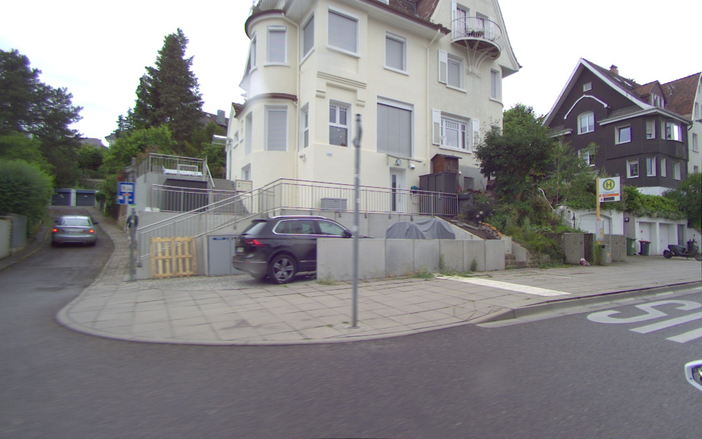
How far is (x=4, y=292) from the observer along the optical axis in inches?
333

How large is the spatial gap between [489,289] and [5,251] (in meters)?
17.8

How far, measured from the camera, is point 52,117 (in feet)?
125

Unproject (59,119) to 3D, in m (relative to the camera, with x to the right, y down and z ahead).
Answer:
(-31.58, -10.54, 38.62)

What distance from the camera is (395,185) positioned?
554 inches

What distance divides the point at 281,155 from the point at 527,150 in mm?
10511

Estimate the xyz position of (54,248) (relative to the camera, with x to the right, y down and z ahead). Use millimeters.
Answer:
(-13584, 1168, 16350)

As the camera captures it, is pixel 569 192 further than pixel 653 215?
No

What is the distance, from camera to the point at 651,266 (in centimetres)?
1248

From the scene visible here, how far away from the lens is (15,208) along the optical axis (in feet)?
49.5

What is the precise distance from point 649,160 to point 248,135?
108 ft

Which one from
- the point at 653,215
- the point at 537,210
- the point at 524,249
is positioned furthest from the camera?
the point at 653,215

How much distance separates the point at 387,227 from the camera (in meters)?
12.4

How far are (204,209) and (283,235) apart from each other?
618 centimetres

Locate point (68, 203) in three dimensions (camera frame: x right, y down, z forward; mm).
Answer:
(-35543, -2197, 44940)

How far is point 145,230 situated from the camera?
1261cm

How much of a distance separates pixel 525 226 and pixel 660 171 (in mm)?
25982

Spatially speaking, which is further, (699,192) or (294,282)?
(699,192)

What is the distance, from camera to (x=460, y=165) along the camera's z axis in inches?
731

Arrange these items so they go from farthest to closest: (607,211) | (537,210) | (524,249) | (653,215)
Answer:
(653,215), (607,211), (537,210), (524,249)

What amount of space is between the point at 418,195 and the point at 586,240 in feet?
24.6

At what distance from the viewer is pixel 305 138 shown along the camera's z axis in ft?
52.5

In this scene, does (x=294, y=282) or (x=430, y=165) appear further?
(x=430, y=165)
